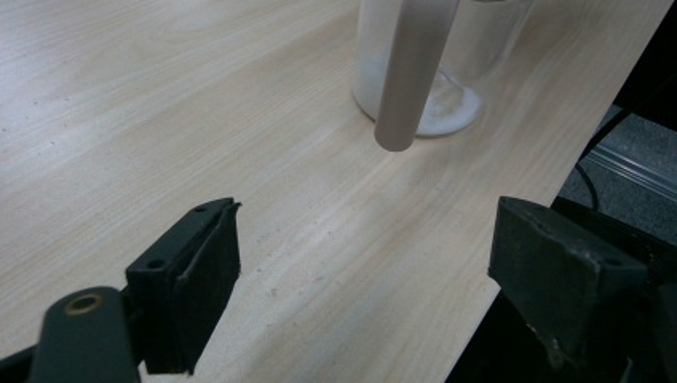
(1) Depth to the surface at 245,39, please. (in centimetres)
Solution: About 23.9 cm.
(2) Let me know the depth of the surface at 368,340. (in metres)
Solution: About 0.129 m.
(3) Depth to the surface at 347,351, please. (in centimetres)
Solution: About 12.6 cm.
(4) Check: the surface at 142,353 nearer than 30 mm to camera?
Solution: No.
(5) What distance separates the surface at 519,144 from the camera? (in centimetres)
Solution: About 19.6 cm.
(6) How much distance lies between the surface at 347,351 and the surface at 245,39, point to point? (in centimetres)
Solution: About 21.0 cm.
